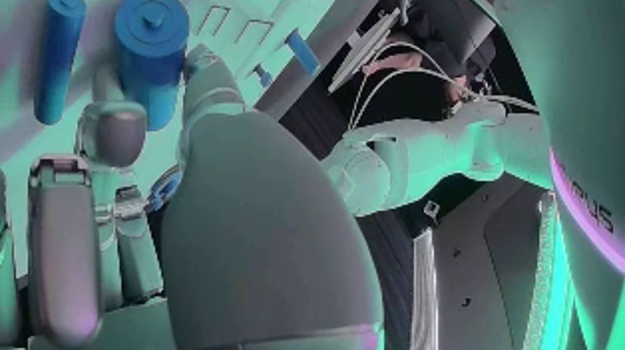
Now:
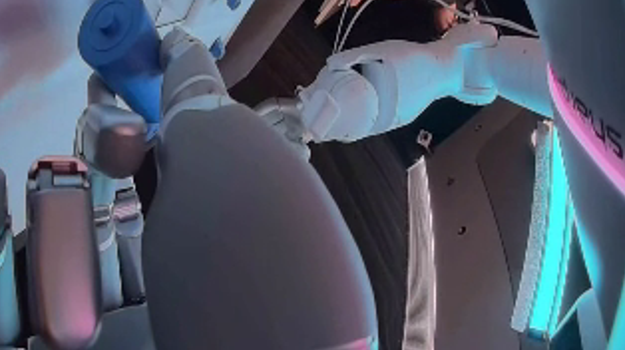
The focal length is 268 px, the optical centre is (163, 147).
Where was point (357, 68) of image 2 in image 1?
[371, 145]
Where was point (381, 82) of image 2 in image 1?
[393, 160]
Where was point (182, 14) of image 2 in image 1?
hidden
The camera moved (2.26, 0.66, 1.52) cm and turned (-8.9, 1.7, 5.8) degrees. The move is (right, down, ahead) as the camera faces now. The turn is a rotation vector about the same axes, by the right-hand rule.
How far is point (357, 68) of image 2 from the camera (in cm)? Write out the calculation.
Match in image 1: (371, 145)
Lens distortion: too large to triangulate
Depth by eye ≈ 34.2 cm
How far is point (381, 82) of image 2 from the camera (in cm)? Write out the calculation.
Match in image 1: (393, 160)
Lens distortion: too large to triangulate
Depth by eye ≈ 31.8 cm
